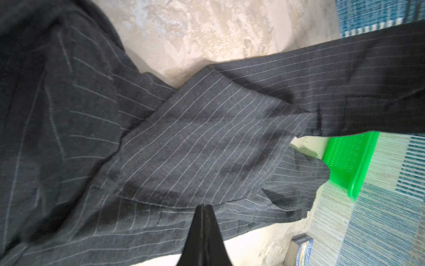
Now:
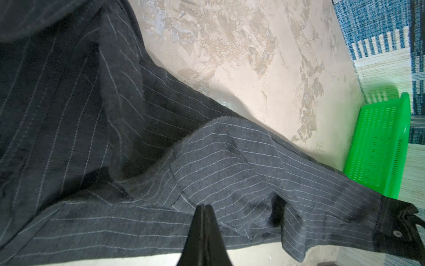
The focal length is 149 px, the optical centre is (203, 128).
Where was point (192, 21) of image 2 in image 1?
[181, 9]
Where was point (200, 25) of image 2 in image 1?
[190, 14]
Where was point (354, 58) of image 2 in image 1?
hidden
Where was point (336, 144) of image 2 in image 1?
hidden
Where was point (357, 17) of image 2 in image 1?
[355, 4]
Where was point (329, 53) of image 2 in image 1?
hidden
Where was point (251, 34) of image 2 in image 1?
[247, 24]
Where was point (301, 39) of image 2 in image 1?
[298, 29]
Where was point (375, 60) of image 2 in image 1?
hidden
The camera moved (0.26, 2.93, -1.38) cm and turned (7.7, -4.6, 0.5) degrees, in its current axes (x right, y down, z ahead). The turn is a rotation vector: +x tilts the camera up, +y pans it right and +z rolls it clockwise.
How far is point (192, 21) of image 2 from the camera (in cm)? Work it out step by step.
Match in image 1: (181, 9)
Lens distortion: small, but non-square pixels can throw off triangulation
Estimated depth ≈ 17.7 cm
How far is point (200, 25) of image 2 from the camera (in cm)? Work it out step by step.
Match in image 1: (190, 14)
Lens distortion: small, but non-square pixels can throw off triangulation
Estimated depth ≈ 18.2 cm
